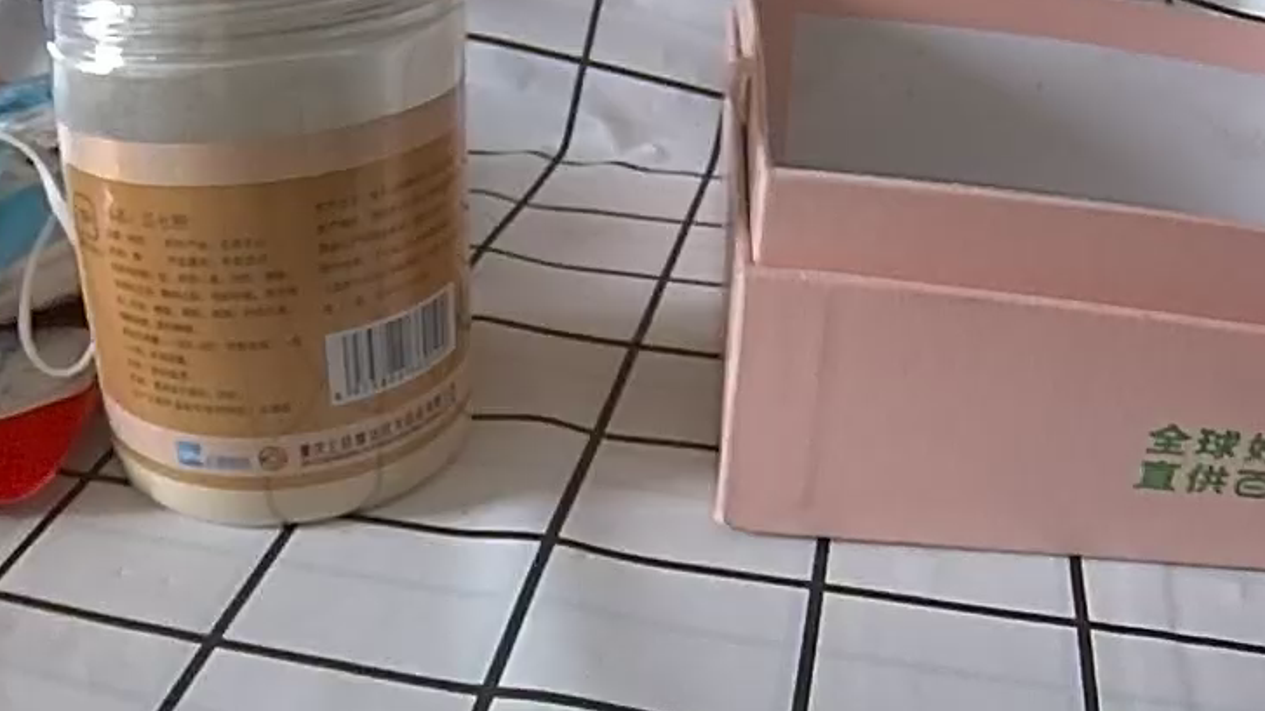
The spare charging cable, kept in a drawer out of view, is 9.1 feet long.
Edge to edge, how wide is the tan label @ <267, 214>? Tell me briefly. Best guess: 6 cm.
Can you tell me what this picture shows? A clear jar with a printed label and an open pink box sit on a white tablecloth with a black grid pattern, with a few partly visible items at the left edge.
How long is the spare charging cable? 9.1 feet
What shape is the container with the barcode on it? A cylinder
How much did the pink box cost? The photo doesn't show what the box cost, so I can't tell.
